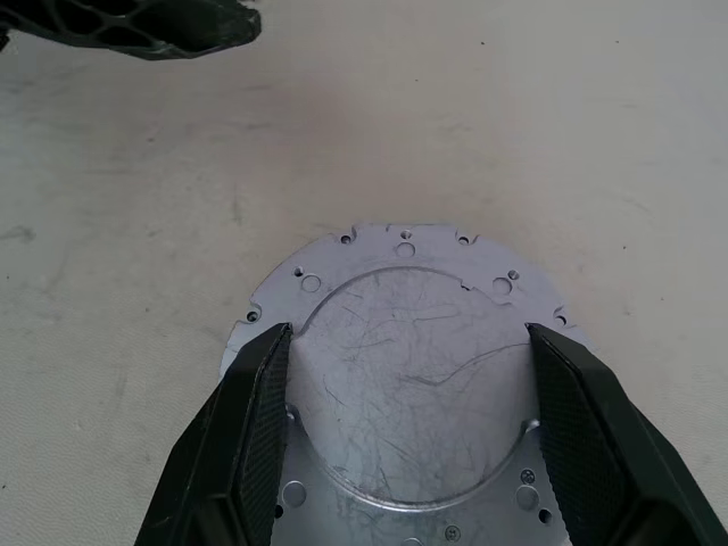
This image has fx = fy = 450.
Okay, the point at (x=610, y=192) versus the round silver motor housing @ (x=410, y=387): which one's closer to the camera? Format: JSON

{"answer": "round silver motor housing @ (x=410, y=387)"}

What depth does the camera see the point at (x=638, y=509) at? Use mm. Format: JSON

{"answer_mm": 61}

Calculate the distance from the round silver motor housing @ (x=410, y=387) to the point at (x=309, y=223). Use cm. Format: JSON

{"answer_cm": 8.3}

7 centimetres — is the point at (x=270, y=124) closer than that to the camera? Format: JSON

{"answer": false}

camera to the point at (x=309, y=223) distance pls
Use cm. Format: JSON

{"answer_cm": 16.1}

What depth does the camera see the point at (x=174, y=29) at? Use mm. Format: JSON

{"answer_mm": 94}

